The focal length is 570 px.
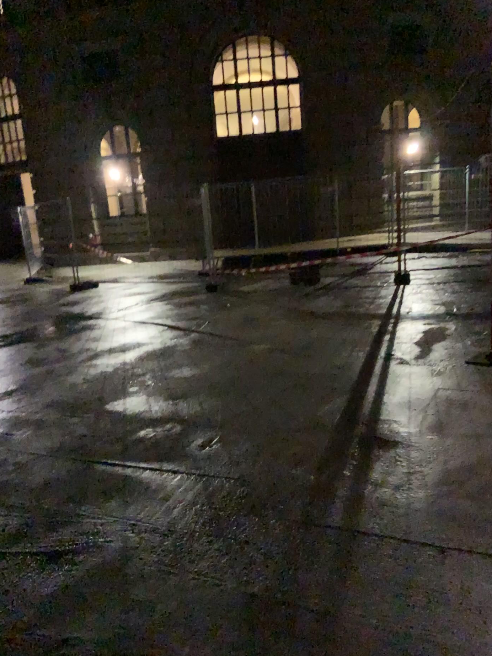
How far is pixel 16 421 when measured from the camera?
13.2 feet

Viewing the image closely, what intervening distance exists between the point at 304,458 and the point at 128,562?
1.21 metres

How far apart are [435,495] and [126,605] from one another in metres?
1.47

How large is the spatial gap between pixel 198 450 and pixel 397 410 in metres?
1.37

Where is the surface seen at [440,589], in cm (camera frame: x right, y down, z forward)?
(69, 93, 202)

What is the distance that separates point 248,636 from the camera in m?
1.85

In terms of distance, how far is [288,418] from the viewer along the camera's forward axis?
12.4 feet

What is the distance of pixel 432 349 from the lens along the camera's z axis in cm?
494

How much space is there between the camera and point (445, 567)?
7.00 feet

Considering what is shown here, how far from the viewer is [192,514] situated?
2.63 m

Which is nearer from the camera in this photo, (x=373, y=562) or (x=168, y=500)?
(x=373, y=562)

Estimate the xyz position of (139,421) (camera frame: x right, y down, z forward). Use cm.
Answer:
(-73, 64, 388)

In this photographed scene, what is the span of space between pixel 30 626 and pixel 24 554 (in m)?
0.47

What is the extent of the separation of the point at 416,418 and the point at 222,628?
2.14m

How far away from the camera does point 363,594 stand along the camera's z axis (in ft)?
6.62

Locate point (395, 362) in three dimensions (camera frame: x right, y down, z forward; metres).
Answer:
(1.24, 0.29, 4.73)

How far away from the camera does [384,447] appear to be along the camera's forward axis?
326cm

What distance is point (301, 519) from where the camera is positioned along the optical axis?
2.53m

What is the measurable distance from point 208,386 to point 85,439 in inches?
48.4
